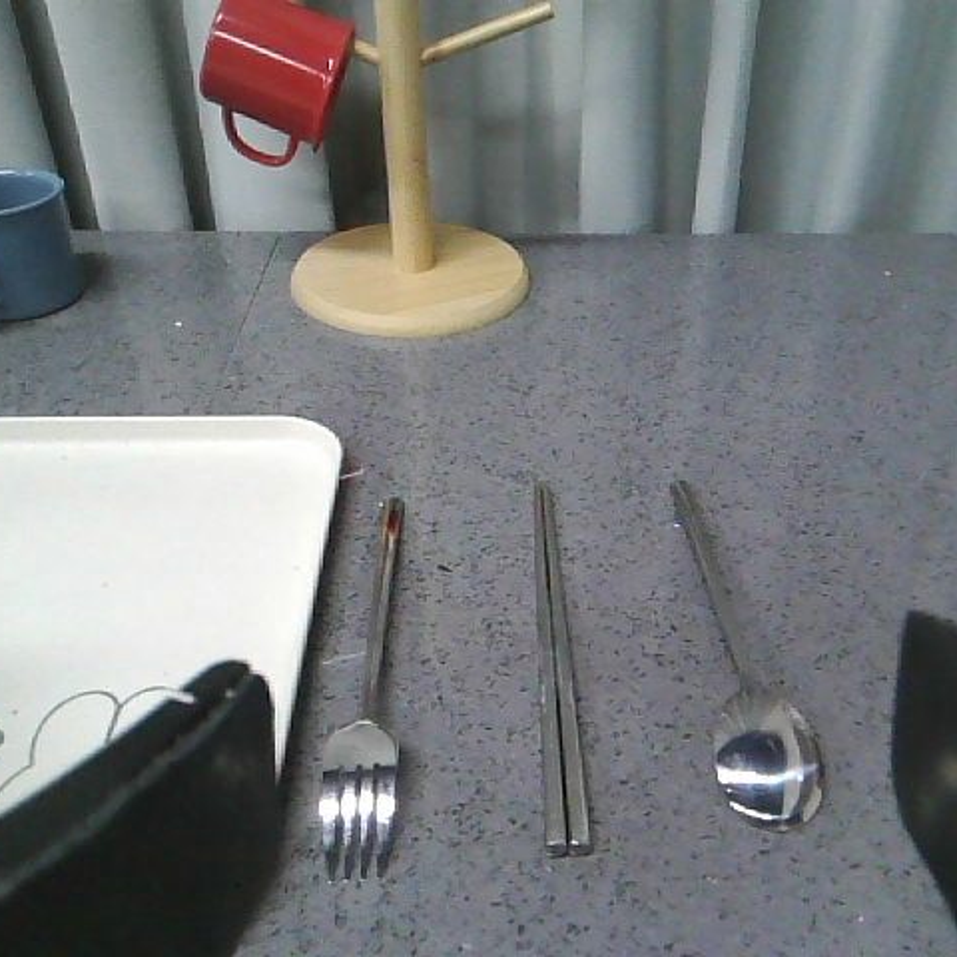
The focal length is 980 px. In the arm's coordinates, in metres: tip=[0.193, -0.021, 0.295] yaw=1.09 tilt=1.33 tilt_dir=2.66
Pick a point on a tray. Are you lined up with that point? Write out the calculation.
Tray: at (120, 539)
Where the gripper would land, going straight down: below the picture
Error right in the picture ≈ -0.200 m
Error up in the picture ≈ 0.247 m
Picture right, in the arm's axes = (cos(yaw), sin(yaw)) = (cos(1.09), sin(1.09)) = (0.462, 0.887)
Picture up, in the arm's axes = (-sin(yaw), cos(yaw)) = (-0.887, 0.462)
Move = error right · picture right + error up · picture up = -0.200 · (0.462, 0.887) + 0.247 · (-0.887, 0.462) = (-0.311, -0.063) m
Goal = tip + move = (0.193, -0.021) + (-0.311, -0.063) = (-0.118, -0.084) m
Distance to move = √((-0.311)² + (-0.063)²) = 0.317 m
Lined up (within 0.02 m)? 0.317 ≥ 0.02, so no
